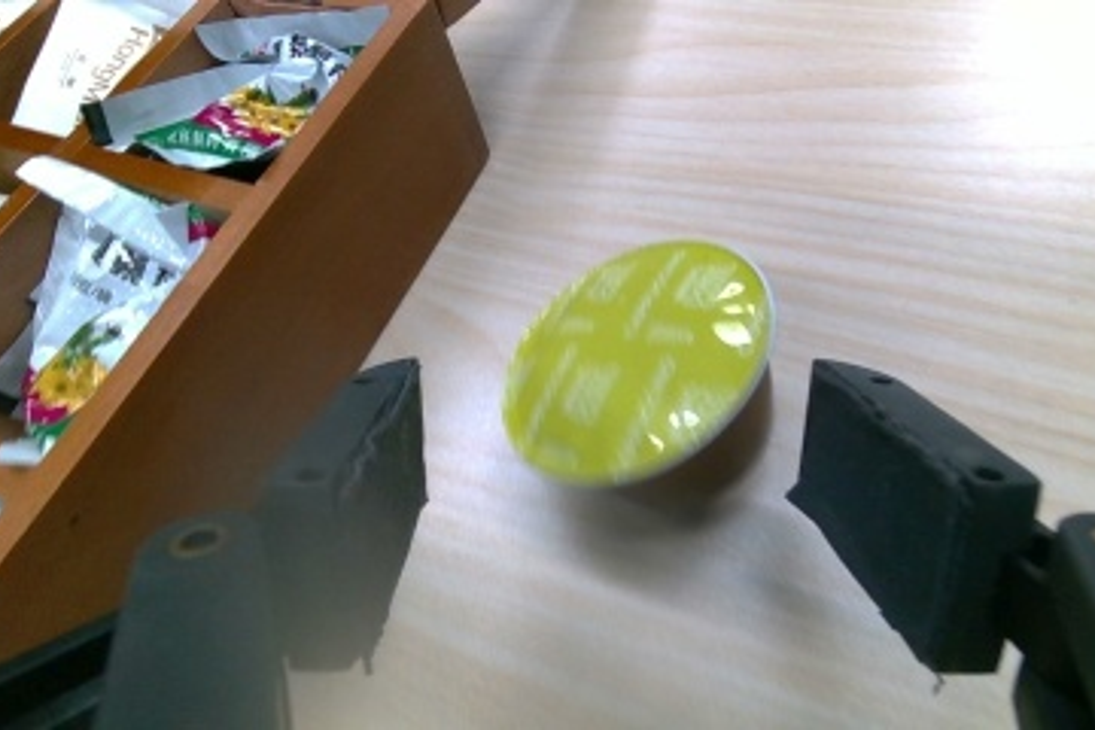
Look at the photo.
Query: Teleop here, how wide is the yellow-green foil-topped capsule seen at (640, 366) so I can set the jaws in metres? Digits only.
Result: 0.058
Query: How far does the yellow-green foil-topped capsule seen at (640, 366) sit from the wooden compartment box seen at (263, 305) in metres? Digits only.
Result: 0.078
Query: What's the camera depth reading for the wooden compartment box seen at (263, 305) in metres? Digits only.
Result: 0.136
Query: What distance is the yellow-green foil-topped capsule seen at (640, 366) from the camera at in metres? Digits only.
Result: 0.122
